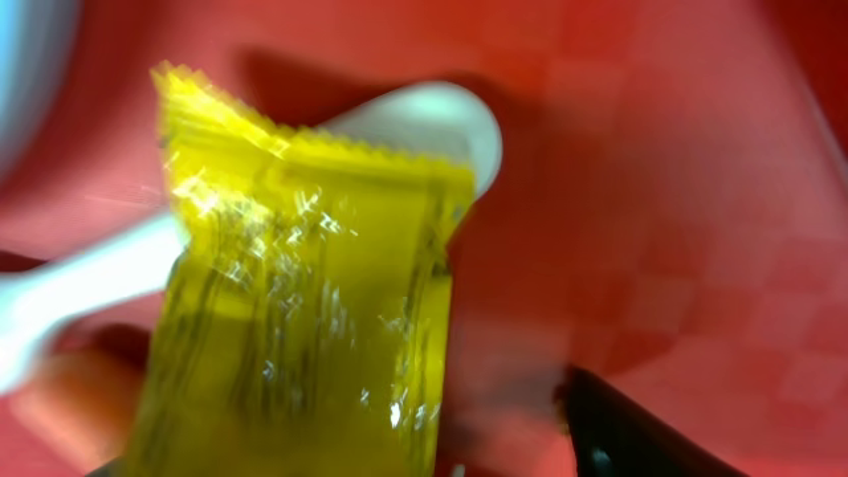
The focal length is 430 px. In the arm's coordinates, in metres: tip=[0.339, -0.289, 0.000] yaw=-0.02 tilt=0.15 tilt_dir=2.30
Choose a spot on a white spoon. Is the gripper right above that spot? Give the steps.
White spoon: pixel (428, 118)
Where the gripper would land: (422, 380)
Offset right in the picture: about 0.002 m
Offset up in the picture: about 0.058 m
Picture right, in the arm's axes = (cos(yaw), sin(yaw)) = (cos(-0.02), sin(-0.02)) = (1.000, -0.020)
Picture up, in the arm's axes = (-sin(yaw), cos(yaw)) = (0.020, 1.000)
Move = offset right * picture right + offset up * picture up = 0.002 * (1.000, -0.020) + 0.058 * (0.020, 1.000) = (0.003, 0.058) m
Goal = tip + move = (0.339, -0.289) + (0.003, 0.058) = (0.342, -0.231) m
Length of the move = sqrt(0.003^2 + 0.058^2) = 0.058 m
Lined up (within 0.02 m)? 0.058 >= 0.02, so no
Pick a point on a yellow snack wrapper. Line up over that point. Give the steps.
Yellow snack wrapper: pixel (293, 388)
Where the gripper would land: (422, 380)
Offset right in the picture: about -0.017 m
Offset up in the picture: about 0.019 m
Picture right, in the arm's axes = (cos(yaw), sin(yaw)) = (cos(-0.02), sin(-0.02)) = (1.000, -0.020)
Picture up, in the arm's axes = (-sin(yaw), cos(yaw)) = (0.020, 1.000)
Move = offset right * picture right + offset up * picture up = -0.017 * (1.000, -0.020) + 0.019 * (0.020, 1.000) = (-0.017, 0.019) m
Goal = tip + move = (0.339, -0.289) + (-0.017, 0.019) = (0.322, -0.270) m
Length of the move = sqrt((-0.017)^2 + 0.019^2) = 0.025 m
Lined up before moving (within 0.02 m)? 0.025 >= 0.02, so no
